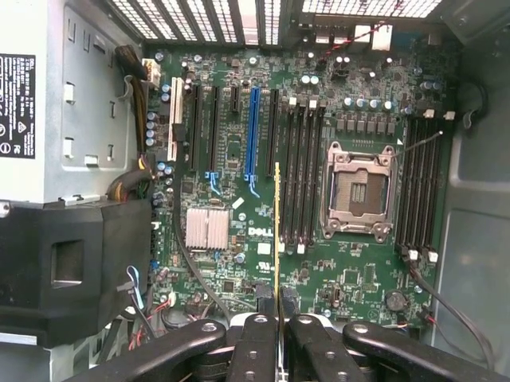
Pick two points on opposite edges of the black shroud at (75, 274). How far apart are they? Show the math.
Real size ≈ 10.0 cm
Endpoints: (75, 205), (75, 341)
Apparent size = 341 - 205 = 136 px
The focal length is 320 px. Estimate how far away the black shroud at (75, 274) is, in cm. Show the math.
Depth = focal length * real size / apparent size = 320 * 10.0 / 136 = 23.5 cm
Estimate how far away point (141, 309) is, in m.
0.25
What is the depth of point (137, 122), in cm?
32.6
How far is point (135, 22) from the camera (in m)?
0.28
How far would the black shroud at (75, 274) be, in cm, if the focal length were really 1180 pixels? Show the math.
Depth = focal length * real size / apparent size = 1180 * 10.0 / 136 = 86.8 cm
